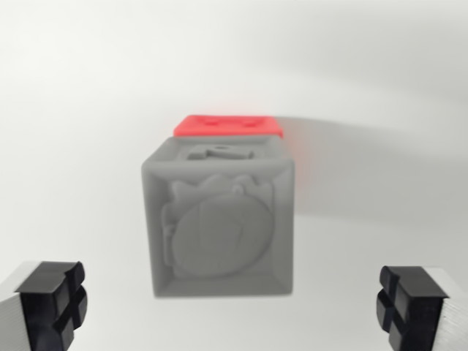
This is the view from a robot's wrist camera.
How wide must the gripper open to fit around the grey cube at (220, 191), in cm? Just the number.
5.3
